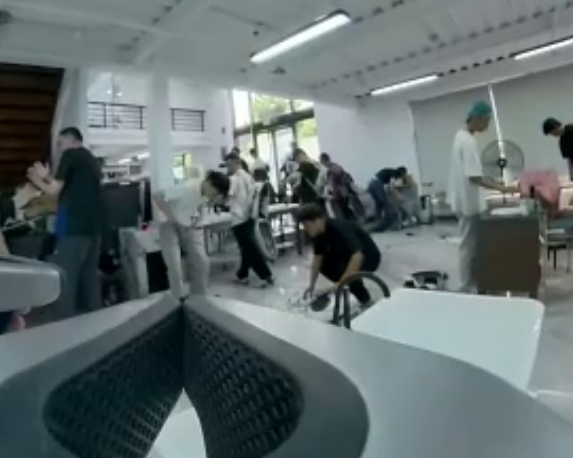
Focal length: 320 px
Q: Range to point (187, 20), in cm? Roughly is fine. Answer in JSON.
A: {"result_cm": 211}
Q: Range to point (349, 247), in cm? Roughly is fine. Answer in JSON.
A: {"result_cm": 284}
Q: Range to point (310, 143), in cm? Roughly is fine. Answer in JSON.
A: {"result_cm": 456}
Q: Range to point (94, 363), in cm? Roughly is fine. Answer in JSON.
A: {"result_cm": 7}
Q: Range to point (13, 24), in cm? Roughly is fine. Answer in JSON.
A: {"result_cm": 172}
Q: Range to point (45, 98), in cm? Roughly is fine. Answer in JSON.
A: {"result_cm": 272}
